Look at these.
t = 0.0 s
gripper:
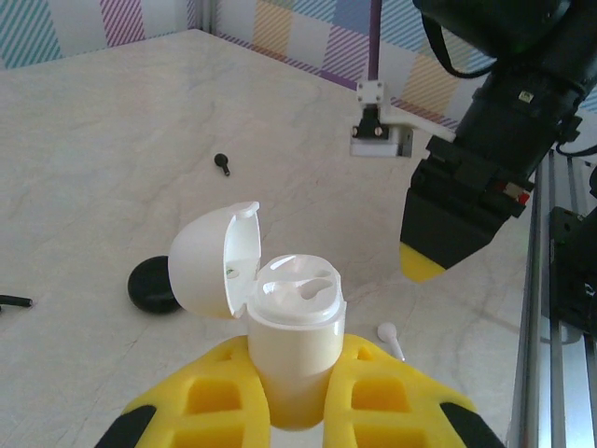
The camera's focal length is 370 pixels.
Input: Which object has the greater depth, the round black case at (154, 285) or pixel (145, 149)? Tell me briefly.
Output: Probably pixel (145, 149).
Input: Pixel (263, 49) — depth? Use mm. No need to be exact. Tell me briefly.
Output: The camera is 808mm from pixel (263, 49).
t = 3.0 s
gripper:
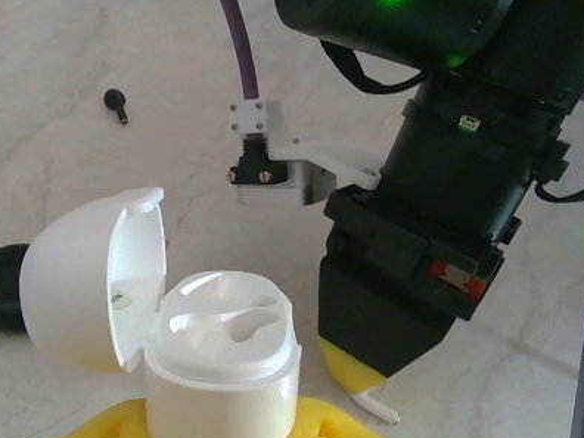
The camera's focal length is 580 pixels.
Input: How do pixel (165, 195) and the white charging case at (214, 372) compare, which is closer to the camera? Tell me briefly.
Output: It's the white charging case at (214, 372).
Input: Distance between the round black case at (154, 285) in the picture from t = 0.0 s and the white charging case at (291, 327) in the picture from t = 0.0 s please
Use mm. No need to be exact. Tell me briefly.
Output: roughly 229mm
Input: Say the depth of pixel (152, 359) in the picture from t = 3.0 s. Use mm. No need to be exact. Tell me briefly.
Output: About 71mm.
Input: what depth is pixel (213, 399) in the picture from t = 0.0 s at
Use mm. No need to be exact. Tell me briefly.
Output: It's 69mm away.
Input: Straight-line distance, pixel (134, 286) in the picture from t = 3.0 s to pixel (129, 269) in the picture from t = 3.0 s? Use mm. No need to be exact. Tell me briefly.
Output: About 3mm, straight-line.
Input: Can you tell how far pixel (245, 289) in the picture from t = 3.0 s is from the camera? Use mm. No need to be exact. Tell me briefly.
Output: I'd say 88mm.
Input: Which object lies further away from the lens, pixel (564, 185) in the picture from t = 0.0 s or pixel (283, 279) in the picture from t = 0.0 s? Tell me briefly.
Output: Pixel (564, 185) in the picture from t = 0.0 s, it's more distant.
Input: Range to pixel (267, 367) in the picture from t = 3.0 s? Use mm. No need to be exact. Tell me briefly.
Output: 70mm from the camera.
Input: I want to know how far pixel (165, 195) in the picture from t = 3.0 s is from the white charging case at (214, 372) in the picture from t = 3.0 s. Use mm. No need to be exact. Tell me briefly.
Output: Roughly 308mm in a straight line.
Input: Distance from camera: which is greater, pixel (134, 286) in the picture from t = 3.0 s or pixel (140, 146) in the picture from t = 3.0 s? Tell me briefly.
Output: Pixel (140, 146) in the picture from t = 3.0 s, it's more distant.
